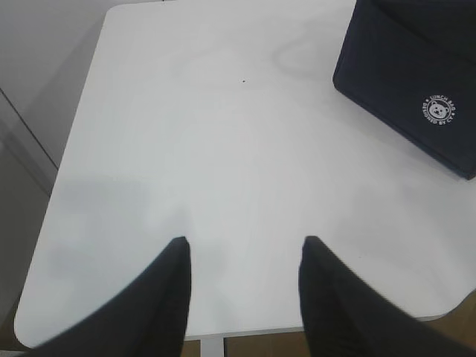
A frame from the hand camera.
Which side of the image is free of the white logo, left or right?
Answer:
left
The bag @ (407, 62) should sit in the middle of the final image. Adding canvas is not allowed, only trimming: which side, left or right?
Answer:
left
To move the white logo farther from the middle of the picture, which way would it have to go, right or left?
Answer:
right
